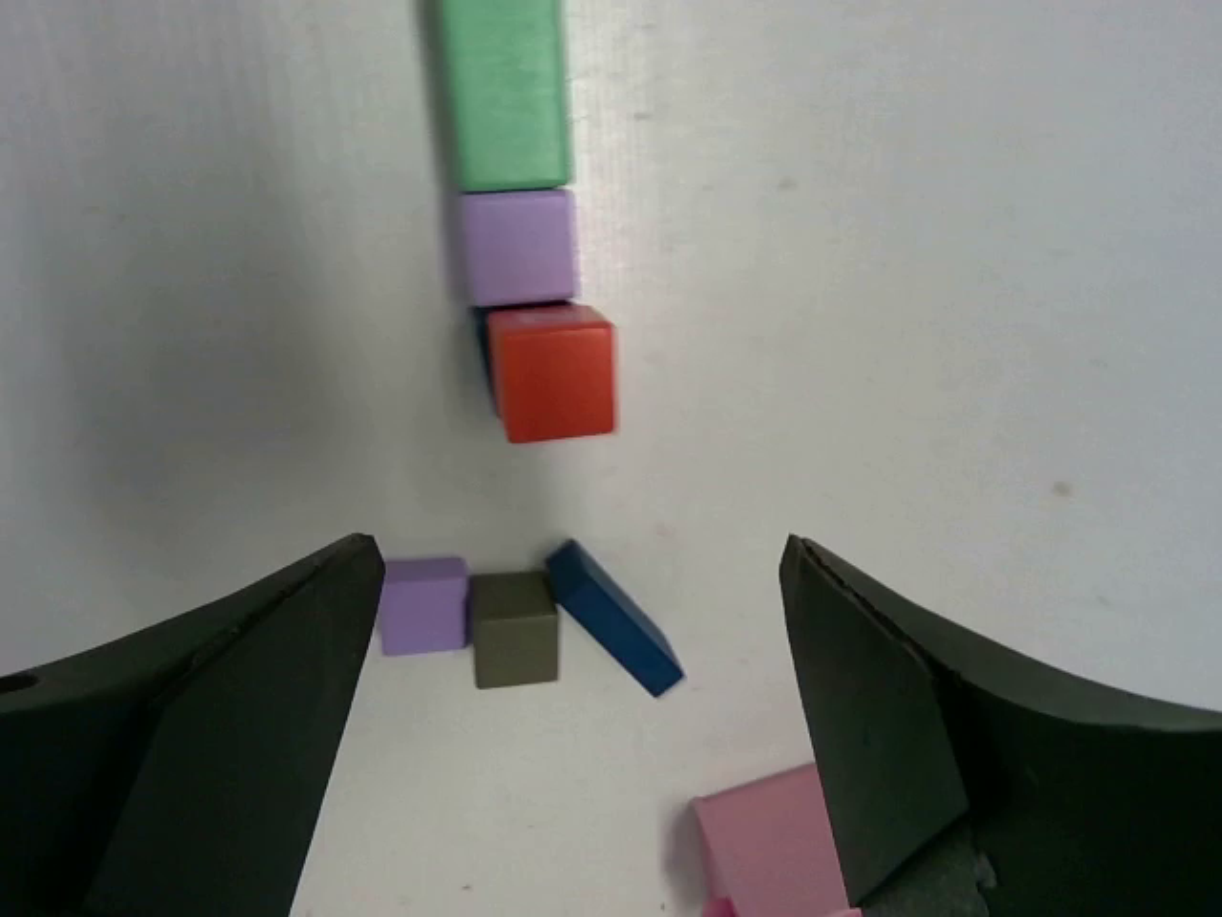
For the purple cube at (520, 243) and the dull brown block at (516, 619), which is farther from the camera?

dull brown block

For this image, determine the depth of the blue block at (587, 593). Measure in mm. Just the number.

250

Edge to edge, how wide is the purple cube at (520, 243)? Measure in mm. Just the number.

30

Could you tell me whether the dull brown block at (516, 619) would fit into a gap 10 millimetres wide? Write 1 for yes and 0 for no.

0

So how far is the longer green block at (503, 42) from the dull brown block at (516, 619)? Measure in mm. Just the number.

168

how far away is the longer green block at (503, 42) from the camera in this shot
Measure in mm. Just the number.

185

